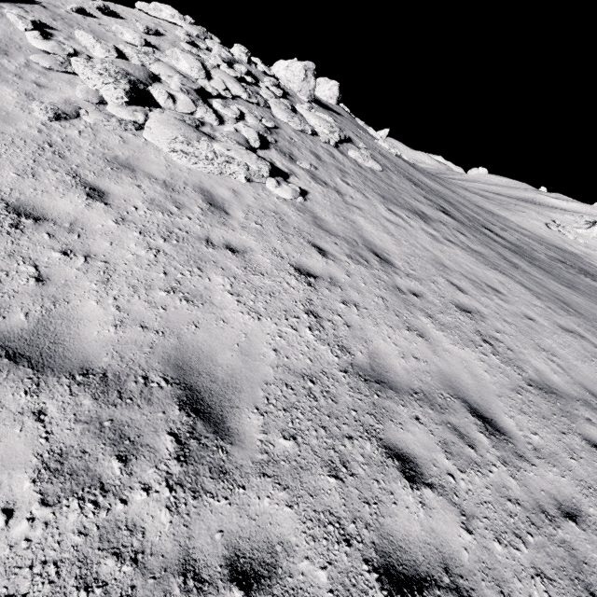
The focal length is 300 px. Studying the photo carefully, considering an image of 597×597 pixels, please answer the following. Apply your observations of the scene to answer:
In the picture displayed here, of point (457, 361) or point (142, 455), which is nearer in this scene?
point (142, 455)

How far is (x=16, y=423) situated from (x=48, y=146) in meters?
4.95

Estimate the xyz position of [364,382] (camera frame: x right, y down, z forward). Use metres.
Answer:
(0.92, 1.18, 4.17)

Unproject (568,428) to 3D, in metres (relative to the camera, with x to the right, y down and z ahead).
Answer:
(4.59, 2.21, 5.07)

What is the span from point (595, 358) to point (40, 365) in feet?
37.4

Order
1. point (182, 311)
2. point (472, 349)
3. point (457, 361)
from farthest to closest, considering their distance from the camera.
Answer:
point (472, 349) → point (457, 361) → point (182, 311)

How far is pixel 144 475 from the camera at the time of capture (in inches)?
96.4

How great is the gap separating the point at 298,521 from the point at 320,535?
0.73 ft

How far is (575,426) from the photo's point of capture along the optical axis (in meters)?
5.18

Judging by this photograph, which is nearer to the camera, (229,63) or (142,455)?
(142,455)

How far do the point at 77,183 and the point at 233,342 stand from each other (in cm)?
377

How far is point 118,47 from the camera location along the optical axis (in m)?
9.10

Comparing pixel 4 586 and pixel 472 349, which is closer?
pixel 4 586

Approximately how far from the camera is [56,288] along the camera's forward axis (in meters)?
3.41

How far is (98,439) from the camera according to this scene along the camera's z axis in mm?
2518

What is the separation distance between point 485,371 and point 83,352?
622cm

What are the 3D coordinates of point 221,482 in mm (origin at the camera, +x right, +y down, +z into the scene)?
(-673, 1610, 2609)

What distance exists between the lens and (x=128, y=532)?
85.3 inches

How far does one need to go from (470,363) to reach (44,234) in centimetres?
700

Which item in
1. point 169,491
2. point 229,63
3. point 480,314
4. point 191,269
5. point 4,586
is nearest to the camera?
point 4,586

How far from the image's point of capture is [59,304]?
3.29 meters

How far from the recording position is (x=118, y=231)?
14.4ft

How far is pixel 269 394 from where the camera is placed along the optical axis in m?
3.46
